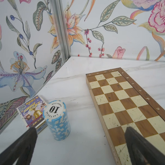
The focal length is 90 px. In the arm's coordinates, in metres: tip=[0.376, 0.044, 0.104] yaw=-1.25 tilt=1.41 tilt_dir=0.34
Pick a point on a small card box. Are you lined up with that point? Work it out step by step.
Small card box: at (32, 112)
Spot straight below the gripper: (86, 162)
Error right in the image ≈ -0.121 m
Error up in the image ≈ 0.086 m
Image right, in the arm's axes = (cos(yaw), sin(yaw)) = (cos(-1.25), sin(-1.25)) = (0.315, -0.949)
Image up, in the arm's axes = (-sin(yaw), cos(yaw)) = (0.949, 0.315)
Move = error right · image right + error up · image up = -0.121 · (0.315, -0.949) + 0.086 · (0.949, 0.315) = (0.043, 0.142) m
New position = tip + move = (0.376, 0.044) + (0.043, 0.142) = (0.419, 0.186) m
Length of the move = √(0.043² + 0.142²) = 0.148 m
Lined up (within 0.02 m)? 0.148 ≥ 0.02, so no
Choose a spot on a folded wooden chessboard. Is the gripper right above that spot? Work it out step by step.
Folded wooden chessboard: at (129, 107)
Spot straight below the gripper: (86, 162)
Error right in the image ≈ 0.093 m
Error up in the image ≈ 0.077 m
Image right, in the arm's axes = (cos(yaw), sin(yaw)) = (cos(-1.25), sin(-1.25)) = (0.315, -0.949)
Image up, in the arm's axes = (-sin(yaw), cos(yaw)) = (0.949, 0.315)
Move = error right · image right + error up · image up = 0.093 · (0.315, -0.949) + 0.077 · (0.949, 0.315) = (0.102, -0.064) m
New position = tip + move = (0.376, 0.044) + (0.102, -0.064) = (0.478, -0.020) m
Length of the move = √(0.102² + (-0.064)²) = 0.120 m
Lined up (within 0.02 m)? 0.120 ≥ 0.02, so no
